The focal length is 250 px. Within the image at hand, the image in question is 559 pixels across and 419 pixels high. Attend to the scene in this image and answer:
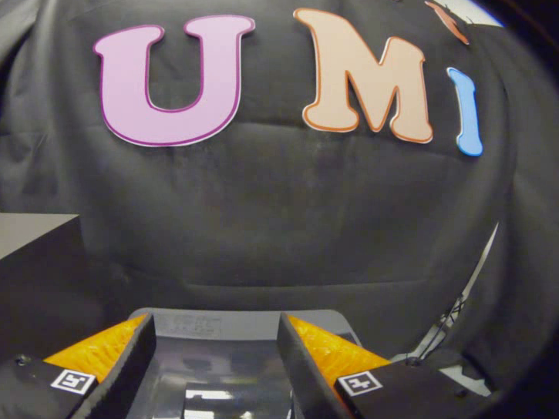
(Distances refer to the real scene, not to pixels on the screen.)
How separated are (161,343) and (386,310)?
58.9cm

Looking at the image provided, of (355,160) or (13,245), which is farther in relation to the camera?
(355,160)

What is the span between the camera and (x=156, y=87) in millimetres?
363

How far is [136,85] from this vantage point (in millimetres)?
353

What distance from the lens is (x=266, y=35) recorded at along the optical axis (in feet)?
1.14

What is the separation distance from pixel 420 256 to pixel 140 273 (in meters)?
0.68

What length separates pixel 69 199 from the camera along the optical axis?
0.40m

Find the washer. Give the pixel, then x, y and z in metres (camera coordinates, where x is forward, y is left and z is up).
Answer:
[220, 390], at (0.229, 0.058, -0.256)

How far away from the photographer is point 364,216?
502mm

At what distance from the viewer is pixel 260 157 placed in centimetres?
42.8

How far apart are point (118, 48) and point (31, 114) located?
0.846ft

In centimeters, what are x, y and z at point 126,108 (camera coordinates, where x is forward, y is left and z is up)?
(36.6, 26.7, 22.0)

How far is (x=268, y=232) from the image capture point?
48.0 cm

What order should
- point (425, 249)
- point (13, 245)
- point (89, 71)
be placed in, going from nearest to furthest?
point (13, 245) < point (89, 71) < point (425, 249)

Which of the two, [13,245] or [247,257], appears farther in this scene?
[247,257]

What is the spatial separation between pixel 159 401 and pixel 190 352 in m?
0.10

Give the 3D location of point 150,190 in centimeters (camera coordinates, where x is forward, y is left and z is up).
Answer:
(42.8, 23.8, 4.4)

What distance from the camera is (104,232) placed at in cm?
44.2
